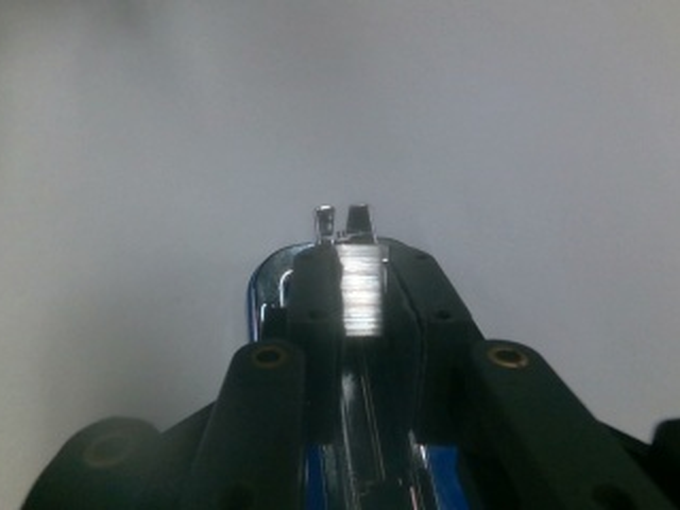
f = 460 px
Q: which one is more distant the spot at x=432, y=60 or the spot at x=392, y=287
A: spot at x=432, y=60
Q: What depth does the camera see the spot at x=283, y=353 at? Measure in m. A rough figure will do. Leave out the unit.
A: 0.07
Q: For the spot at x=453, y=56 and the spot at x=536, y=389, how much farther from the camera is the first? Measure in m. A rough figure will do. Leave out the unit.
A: 0.15
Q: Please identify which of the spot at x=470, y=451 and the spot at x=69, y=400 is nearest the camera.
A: spot at x=470, y=451
